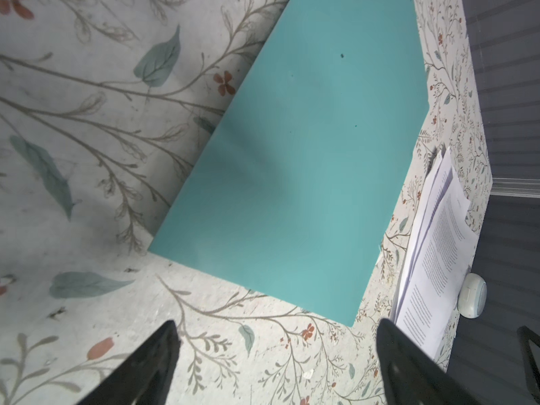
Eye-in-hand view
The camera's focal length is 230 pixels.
Give the 3D distance separating the surface at [69, 70] and the surface at [403, 128]. (Unit: centimetres)
Answer: 30.1
how far apart the surface at [360, 308] and the surface at [228, 159]
(Unit: centimetres)
Answer: 23.9
Depth estimate for the surface at [403, 128], please. (Unit: centimetres)
Answer: 26.9
Give the depth of the surface at [360, 308] relative to the camera. (Unit: centimetres)
Answer: 27.1
In the actual world, the surface at [69, 265] is how far from the surface at [154, 304], in centimetres?
Answer: 4.5
